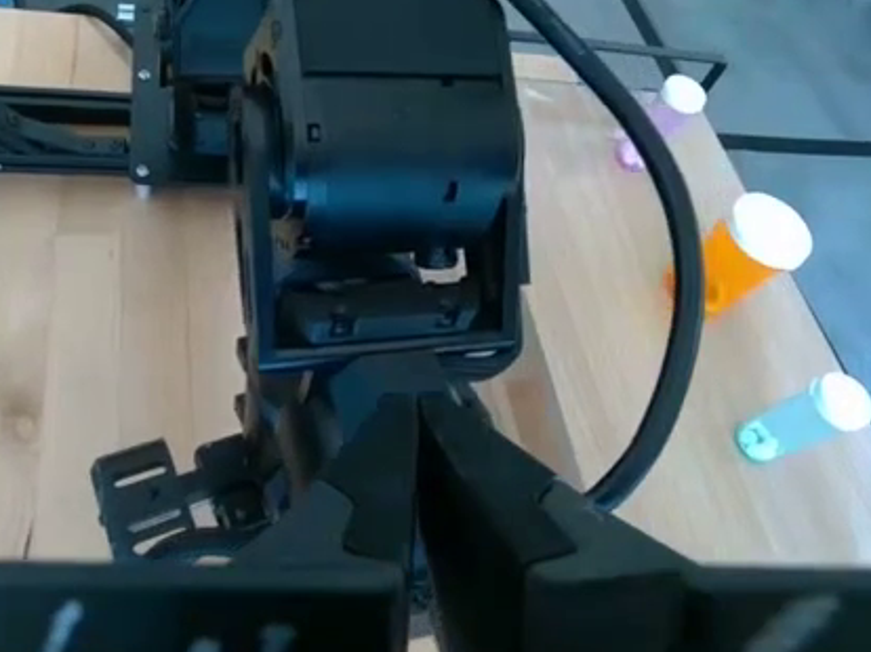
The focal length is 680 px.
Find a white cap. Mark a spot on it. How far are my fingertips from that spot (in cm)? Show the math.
Where the fingertips would meet: pixel (408, 426), depth ≈ 10.9 cm
White cap: pixel (771, 232), depth ≈ 36.3 cm
Ahead = object depth − fingertip depth = 36.3 − 10.9 = 25.4 cm
Right of the fingertips ≈ 22.1 cm
Down from the fingertips ≈ -6.1 cm
Straight-line distance = √(ahead² + right² + down²) = √(25.4² + 22.1² + (-6.1)²) = 34.2 cm
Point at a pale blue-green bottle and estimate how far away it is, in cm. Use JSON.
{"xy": [832, 411], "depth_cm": 31.8}
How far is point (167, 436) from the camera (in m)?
0.452
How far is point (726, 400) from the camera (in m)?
0.378
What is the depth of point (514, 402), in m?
0.504
